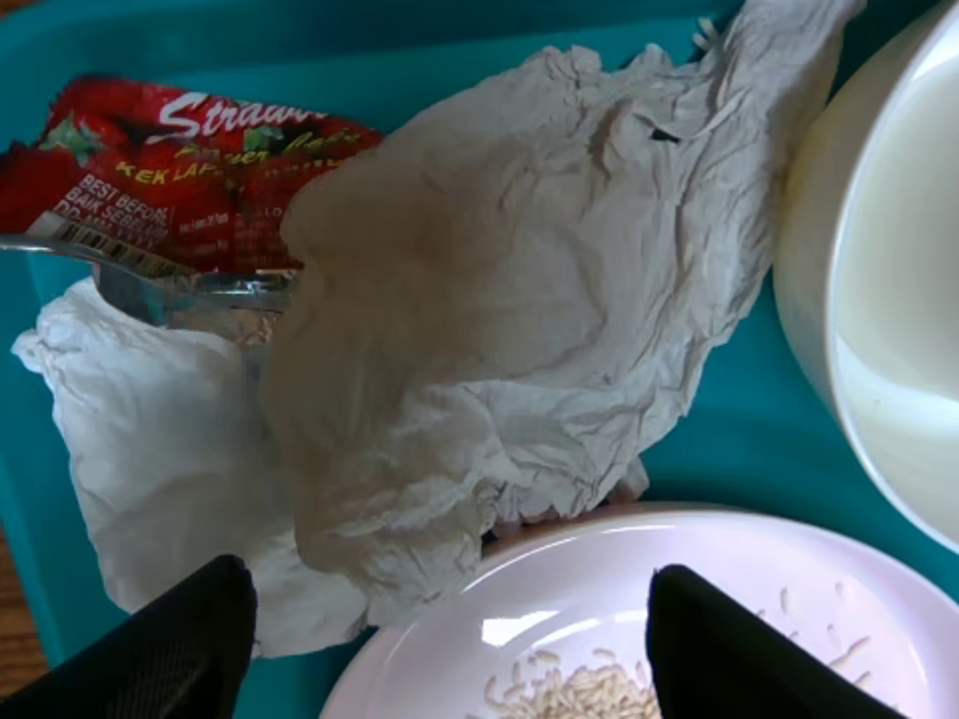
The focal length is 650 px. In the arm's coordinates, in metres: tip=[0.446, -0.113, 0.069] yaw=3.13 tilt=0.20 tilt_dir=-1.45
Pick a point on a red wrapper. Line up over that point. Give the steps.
Red wrapper: pixel (200, 178)
Going straight down, the gripper lands at: (451, 518)
Error right in the image ≈ -0.050 m
Error up in the image ≈ 0.058 m
Image right, in the arm's axes = (cos(yaw), sin(yaw)) = (cos(3.13), sin(3.13)) = (-1.000, 0.012)
Image up, in the arm's axes = (-sin(yaw), cos(yaw)) = (-0.012, -1.000)
Move = error right * image right + error up * image up = -0.050 * (-1.000, 0.012) + 0.058 * (-0.012, -1.000) = (0.049, -0.059) m
New position = tip + move = (0.446, -0.113) + (0.049, -0.059) = (0.495, -0.172) m
Length of the move = sqrt(0.049^2 + (-0.059)^2) = 0.077 m
Lined up before moving (within 0.02 m)? 0.077 >= 0.02, so no
